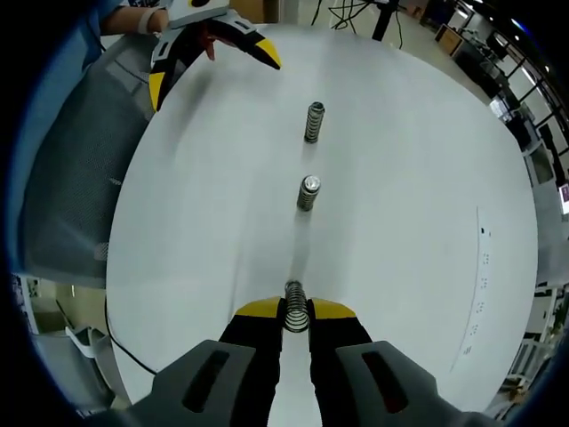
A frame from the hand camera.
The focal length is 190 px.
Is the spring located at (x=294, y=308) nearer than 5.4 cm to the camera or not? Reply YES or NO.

NO

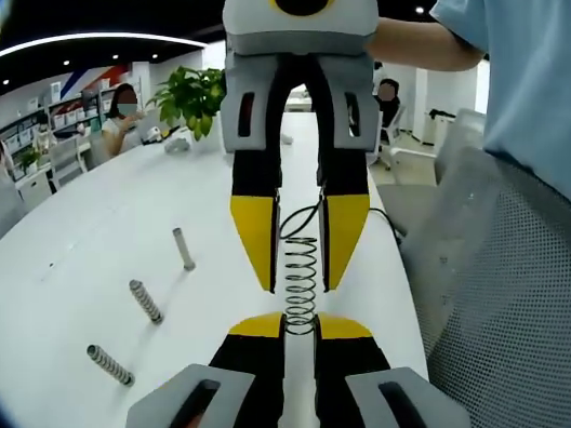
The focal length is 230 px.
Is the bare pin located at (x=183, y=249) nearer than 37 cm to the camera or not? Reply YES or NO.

YES

